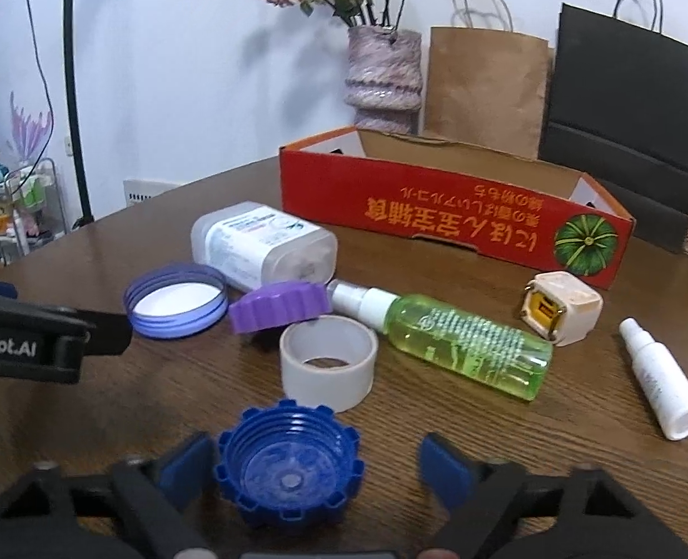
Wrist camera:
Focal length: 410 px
Q1. How much distance separates the camera from the dark blue cap near x=287, y=468 (centimeters)?
A1. 13.5

Q2. How far does pixel x=188, y=143 lie from the point of view of this shot (centimeters)?
A2. 103.6

Q3. How far does the camera sit from pixel x=53, y=191 (centimeters)?
A3. 144.7

Q4. what is distance of pixel x=525, y=410 to the camera
Report lengths in centimeters.
A4. 19.1

Q5. Estimate how far from the lens pixel x=24, y=134 is. Report lengths in centimeters.
A5. 145.3

Q6. In this picture, how far from the camera is pixel x=273, y=494 (centimeters)?
A6. 12.6

Q7. Pixel x=511, y=175 nearer to the lens than pixel x=26, y=108? True or false?
A7. True.

Q8. From the dark blue cap near x=287, y=468, how far is pixel x=273, y=494 (centimeters)?
A8. 1.1

